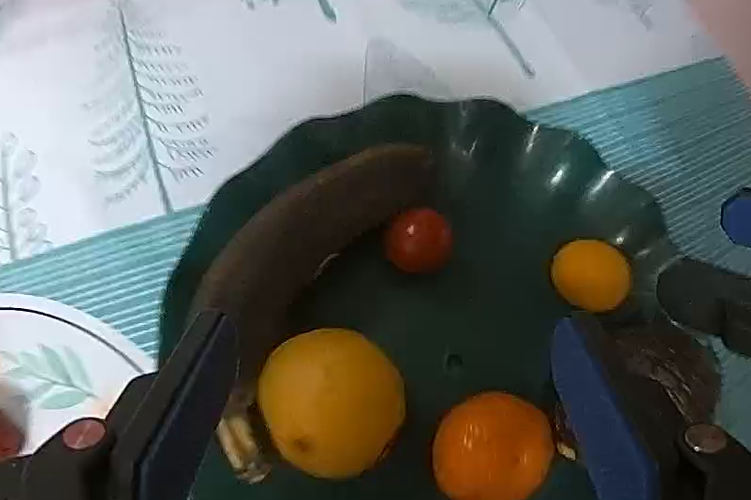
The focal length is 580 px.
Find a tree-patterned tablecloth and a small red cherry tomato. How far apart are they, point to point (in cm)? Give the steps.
Tree-patterned tablecloth: pixel (16, 64), depth ≈ 27.1 cm
Small red cherry tomato: pixel (417, 240), depth ≈ 23.2 cm
Difference in the image plane ≈ 23.8 cm
Depth difference = 27.1 − 23.2 = 3.9 cm
Distance = √(difference in the image plane² + depth difference²) = √(23.8² + 3.9²) = 24.1 cm
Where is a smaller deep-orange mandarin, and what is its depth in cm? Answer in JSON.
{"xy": [492, 451], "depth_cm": 18.1}
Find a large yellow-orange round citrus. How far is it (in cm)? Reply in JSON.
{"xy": [330, 416], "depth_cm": 17.2}
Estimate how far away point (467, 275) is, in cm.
24.9
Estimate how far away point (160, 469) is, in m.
0.074
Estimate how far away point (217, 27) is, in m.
0.302
